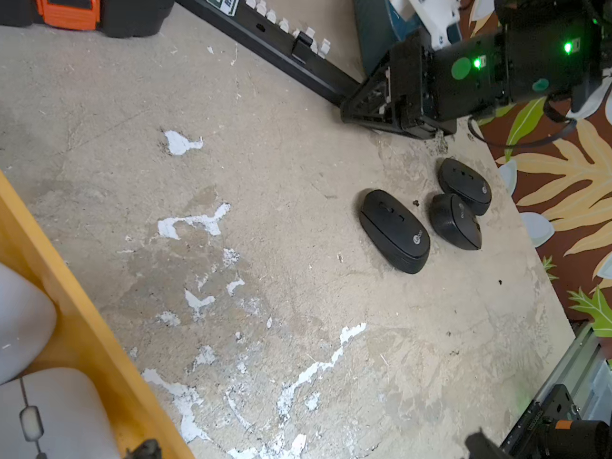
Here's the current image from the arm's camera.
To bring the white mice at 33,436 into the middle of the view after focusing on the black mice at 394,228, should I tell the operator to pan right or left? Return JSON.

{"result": "left"}

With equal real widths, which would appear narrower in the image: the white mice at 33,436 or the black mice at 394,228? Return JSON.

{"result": "the black mice"}

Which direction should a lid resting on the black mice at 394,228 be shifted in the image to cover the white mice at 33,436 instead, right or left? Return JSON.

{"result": "left"}

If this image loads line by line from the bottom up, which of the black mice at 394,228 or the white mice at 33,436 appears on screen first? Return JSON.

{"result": "the white mice"}

